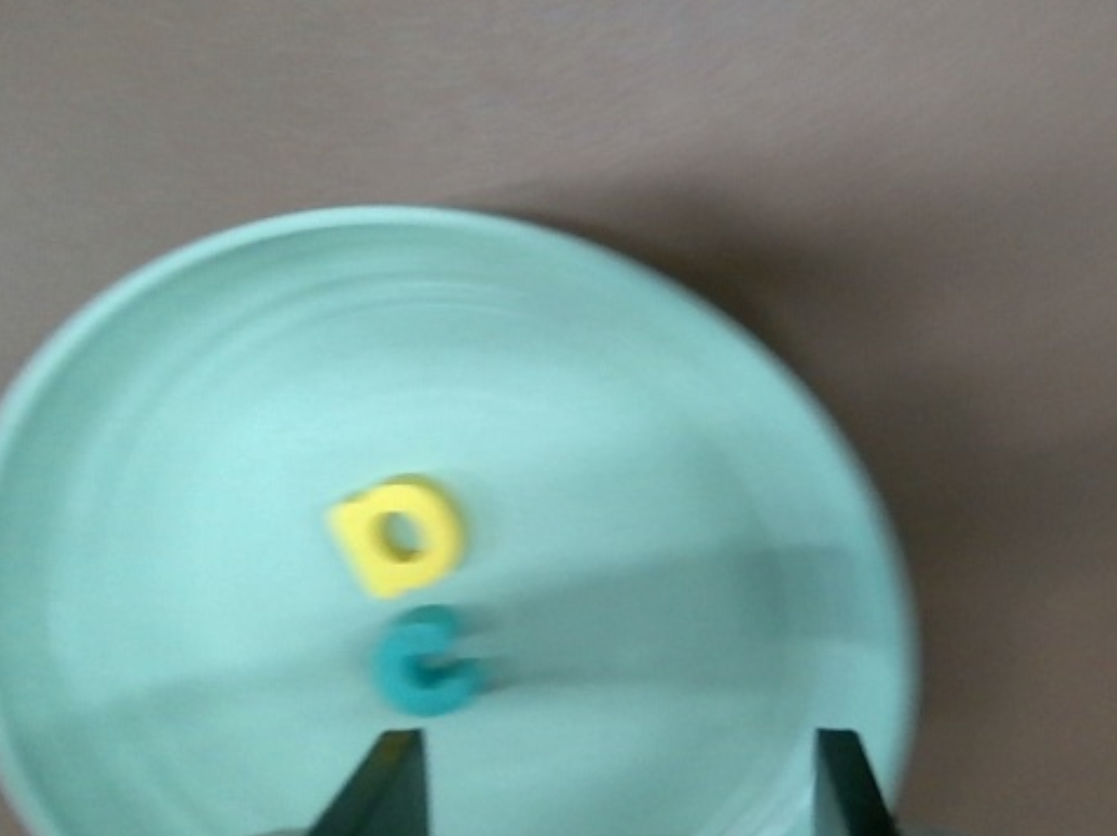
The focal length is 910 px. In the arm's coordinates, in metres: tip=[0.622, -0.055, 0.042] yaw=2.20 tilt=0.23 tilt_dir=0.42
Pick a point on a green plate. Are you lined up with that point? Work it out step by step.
Green plate: pixel (677, 600)
Spot straight below the gripper: (640, 639)
Gap right in the picture ≈ 0.008 m
Gap up in the picture ≈ 0.010 m
Picture right, in the arm's axes = (cos(yaw), sin(yaw)) = (cos(2.20), sin(2.20)) = (-0.589, 0.808)
Picture up, in the arm's axes = (-sin(yaw), cos(yaw)) = (-0.808, -0.589)
Move = gap right × picture right + gap up × picture up = 0.008 × (-0.589, 0.808) + 0.010 × (-0.808, -0.589) = (-0.013, 0.001) m
New position = tip + move = (0.622, -0.055) + (-0.013, 0.001) = (0.609, -0.054) m
Length of the move = √((-0.013)² + 0.001²) = 0.013 m
Lined up (within 0.02 m)? 0.013 < 0.02, so yes
